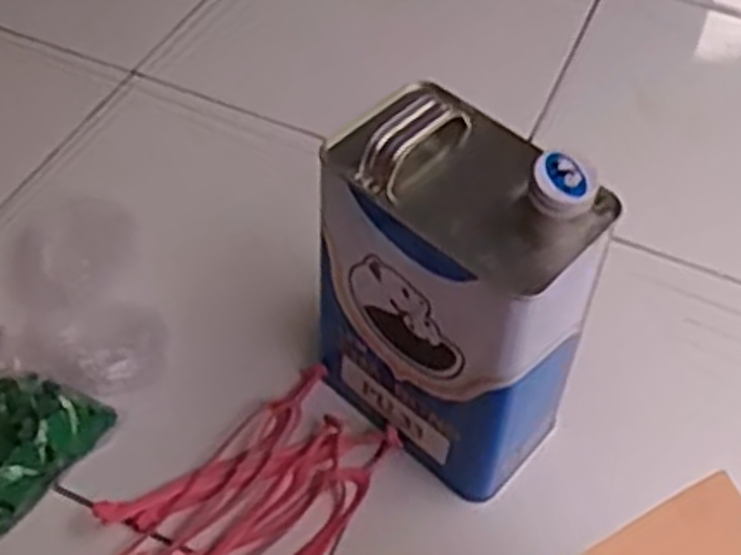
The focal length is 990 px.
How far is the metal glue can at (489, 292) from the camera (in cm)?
66.2
